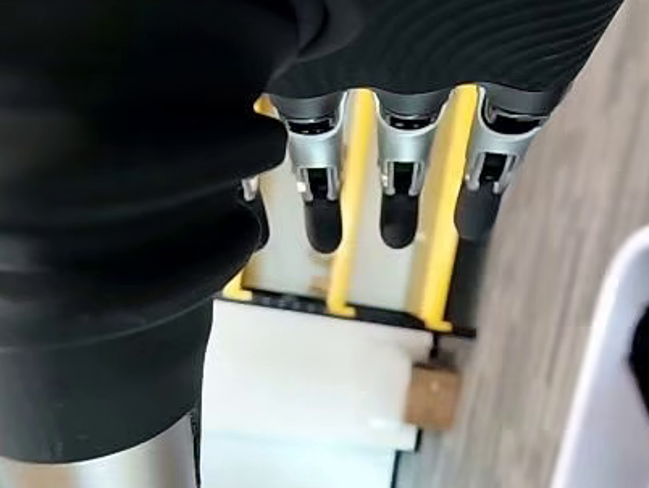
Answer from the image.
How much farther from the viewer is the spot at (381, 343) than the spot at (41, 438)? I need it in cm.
151.9 cm

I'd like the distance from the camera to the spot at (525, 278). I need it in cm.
125.6 cm

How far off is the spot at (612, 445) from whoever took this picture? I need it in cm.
38.3 cm

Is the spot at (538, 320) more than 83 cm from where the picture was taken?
yes

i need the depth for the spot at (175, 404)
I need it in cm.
6.9 cm

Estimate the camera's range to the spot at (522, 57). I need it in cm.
9.0 cm

